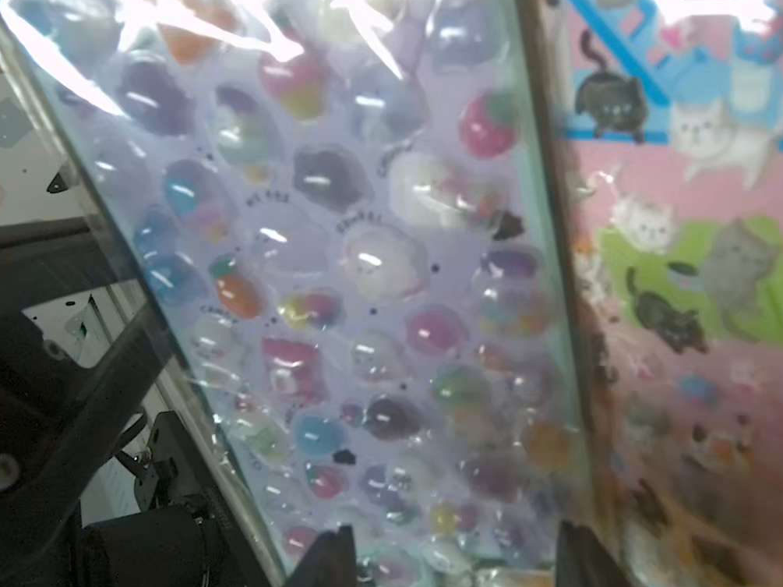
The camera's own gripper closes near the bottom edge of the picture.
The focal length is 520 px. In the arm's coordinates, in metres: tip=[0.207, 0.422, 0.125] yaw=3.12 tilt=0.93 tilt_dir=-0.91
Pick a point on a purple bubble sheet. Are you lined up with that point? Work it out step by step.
Purple bubble sheet: at (336, 198)
Spot straight below the gripper: (537, 527)
Error right in the picture ~ -0.005 m
Error up in the picture ~ 0.057 m
Picture right, in the arm's axes = (cos(yaw), sin(yaw)) = (cos(3.12), sin(3.12)) = (-1.000, 0.022)
Picture up, in the arm's axes = (-sin(yaw), cos(yaw)) = (-0.022, -1.000)
Move = error right * picture right + error up * picture up = -0.005 * (-1.000, 0.022) + 0.057 * (-0.022, -1.000) = (0.004, -0.057) m
New position = tip + move = (0.207, 0.422) + (0.004, -0.057) = (0.211, 0.365) m
Length of the move = sqrt(0.004**2 + (-0.057)**2) = 0.057 m
Lined up (within 0.02 m)? 0.057 >= 0.02, so no
